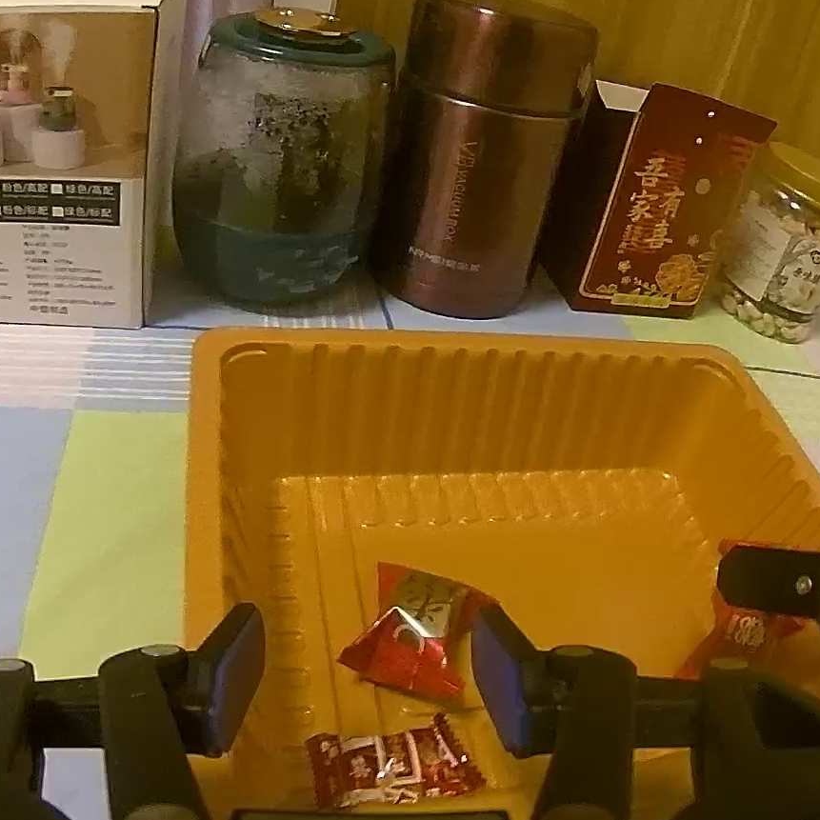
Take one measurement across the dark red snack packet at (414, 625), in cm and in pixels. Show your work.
True size ≈ 4.3 cm
Edges: (395, 688), (430, 573)
Size in the image = √((430 - 395)² + (688 - 573)²) = 120 px
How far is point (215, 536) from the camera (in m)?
0.21
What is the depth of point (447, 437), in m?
0.33
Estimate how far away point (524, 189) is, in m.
0.39
